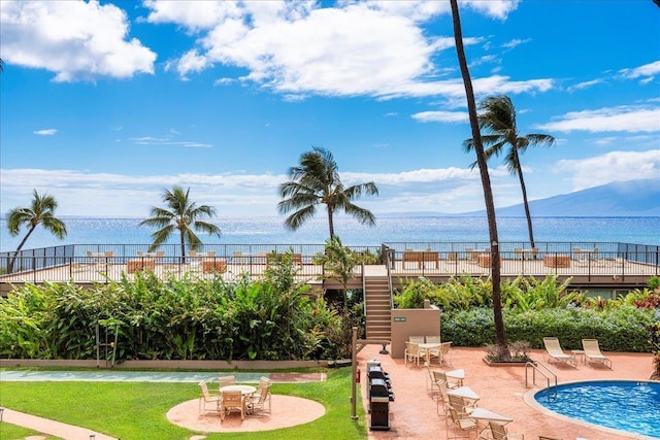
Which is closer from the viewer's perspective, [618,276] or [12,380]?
[12,380]

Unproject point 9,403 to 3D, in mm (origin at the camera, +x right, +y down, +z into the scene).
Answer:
(-8438, 4837, 16766)

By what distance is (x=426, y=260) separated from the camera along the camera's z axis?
3197cm

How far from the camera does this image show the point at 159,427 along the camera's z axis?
14.6 metres

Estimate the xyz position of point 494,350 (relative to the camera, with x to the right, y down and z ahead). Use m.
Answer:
(5.57, 4.43, 21.53)

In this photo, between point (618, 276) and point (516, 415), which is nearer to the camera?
point (516, 415)

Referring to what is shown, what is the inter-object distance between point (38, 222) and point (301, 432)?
1497 inches

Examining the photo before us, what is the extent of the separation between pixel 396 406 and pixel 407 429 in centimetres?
186

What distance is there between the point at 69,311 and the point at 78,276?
981 cm

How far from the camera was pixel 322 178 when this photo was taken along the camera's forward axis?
39562 millimetres

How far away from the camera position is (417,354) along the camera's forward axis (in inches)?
826

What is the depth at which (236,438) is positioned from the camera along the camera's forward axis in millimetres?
13828

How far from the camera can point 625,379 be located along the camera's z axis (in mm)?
18750

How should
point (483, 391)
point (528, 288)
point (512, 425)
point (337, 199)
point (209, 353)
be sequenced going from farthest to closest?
point (337, 199) > point (528, 288) > point (209, 353) > point (483, 391) > point (512, 425)

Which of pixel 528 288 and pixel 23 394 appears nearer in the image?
pixel 23 394

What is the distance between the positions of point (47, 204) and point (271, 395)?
115ft

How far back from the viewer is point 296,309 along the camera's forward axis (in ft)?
73.2

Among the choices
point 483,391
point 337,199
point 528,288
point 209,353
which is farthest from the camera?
point 337,199

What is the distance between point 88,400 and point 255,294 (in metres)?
6.77

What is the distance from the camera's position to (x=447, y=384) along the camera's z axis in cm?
1614

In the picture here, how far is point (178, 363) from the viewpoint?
2130 cm

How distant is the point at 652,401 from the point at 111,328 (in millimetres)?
16530

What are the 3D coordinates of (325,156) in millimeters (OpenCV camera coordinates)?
(-291, -4004, 39844)
